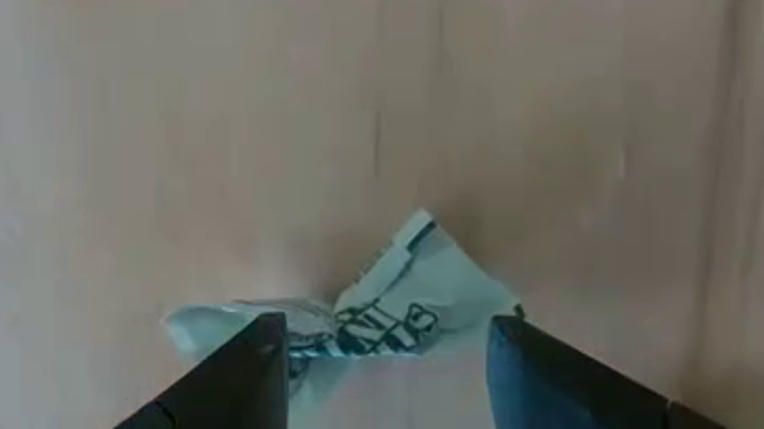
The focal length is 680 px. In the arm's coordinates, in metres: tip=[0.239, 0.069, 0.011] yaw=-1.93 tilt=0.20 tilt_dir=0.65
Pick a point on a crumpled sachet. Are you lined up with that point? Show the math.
Crumpled sachet: pixel (373, 308)
Spot straight below the gripper: (392, 334)
Error right in the image: about -0.003 m
Error up in the image: about 0.005 m
Image right, in the arm's axes = (cos(yaw), sin(yaw)) = (cos(-1.93), sin(-1.93)) = (-0.352, -0.936)
Image up, in the arm's axes = (-sin(yaw), cos(yaw)) = (0.936, -0.352)
Move = error right * image right + error up * image up = -0.003 * (-0.352, -0.936) + 0.005 * (0.936, -0.352) = (0.006, 0.001) m
Target = tip + move = (0.239, 0.069) + (0.006, 0.001) = (0.245, 0.070) m
Distance to move = sqrt(0.006^2 + 0.001^2) = 0.006 m
Lined up (within 0.02 m)? 0.006 < 0.02, so yes
